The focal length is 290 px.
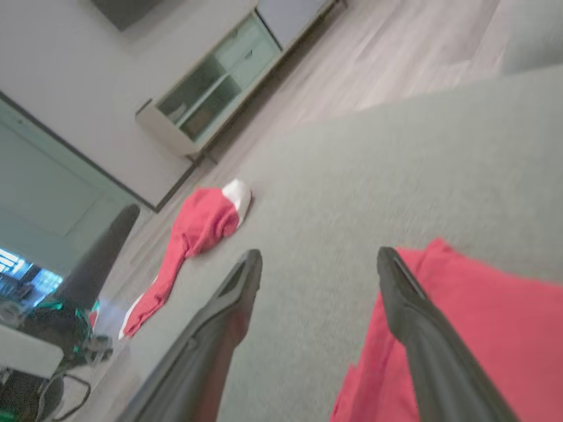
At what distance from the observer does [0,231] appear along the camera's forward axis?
1953 millimetres

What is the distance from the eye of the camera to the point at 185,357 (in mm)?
65

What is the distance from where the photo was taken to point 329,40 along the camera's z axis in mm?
2367

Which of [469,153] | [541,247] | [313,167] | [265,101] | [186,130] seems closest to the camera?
[541,247]

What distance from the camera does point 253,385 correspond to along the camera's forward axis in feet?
0.767

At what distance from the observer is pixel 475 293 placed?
13.9cm

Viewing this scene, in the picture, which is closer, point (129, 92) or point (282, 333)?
point (282, 333)

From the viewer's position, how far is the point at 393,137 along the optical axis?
0.319m

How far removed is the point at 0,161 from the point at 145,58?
1109mm

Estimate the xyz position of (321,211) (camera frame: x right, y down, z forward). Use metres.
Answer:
(0.043, 0.001, 0.312)

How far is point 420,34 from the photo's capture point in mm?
1375

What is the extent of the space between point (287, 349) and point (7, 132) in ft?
8.128

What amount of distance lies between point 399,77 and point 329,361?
1.325 m

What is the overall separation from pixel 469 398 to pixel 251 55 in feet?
8.191

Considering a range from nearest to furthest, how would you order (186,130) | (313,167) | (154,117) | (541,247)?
1. (541,247)
2. (313,167)
3. (154,117)
4. (186,130)

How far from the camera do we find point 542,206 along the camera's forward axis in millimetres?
157

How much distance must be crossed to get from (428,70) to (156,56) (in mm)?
1776

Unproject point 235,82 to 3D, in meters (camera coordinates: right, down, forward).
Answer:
(-0.329, -0.937, 2.239)

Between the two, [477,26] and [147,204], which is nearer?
[477,26]

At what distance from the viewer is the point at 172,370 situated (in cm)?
6.2

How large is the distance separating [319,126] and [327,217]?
23.9cm

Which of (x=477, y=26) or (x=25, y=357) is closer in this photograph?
(x=25, y=357)

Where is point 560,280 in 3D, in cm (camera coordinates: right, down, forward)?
(14.4, 3.5, 12.8)
